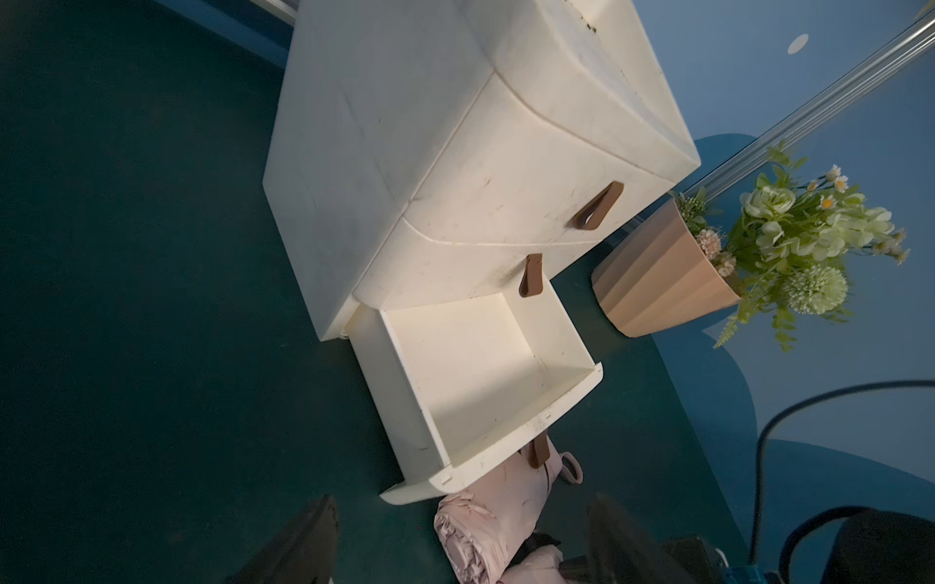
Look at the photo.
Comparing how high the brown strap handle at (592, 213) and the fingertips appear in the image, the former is higher.
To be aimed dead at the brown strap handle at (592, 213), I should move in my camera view up.
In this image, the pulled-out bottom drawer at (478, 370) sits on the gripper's right.
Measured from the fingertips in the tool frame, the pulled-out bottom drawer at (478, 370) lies 2 cm to the right, 12 cm down and 22 cm forward.
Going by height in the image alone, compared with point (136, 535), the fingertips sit higher.
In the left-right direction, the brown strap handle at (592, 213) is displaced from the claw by 9 cm to the right.
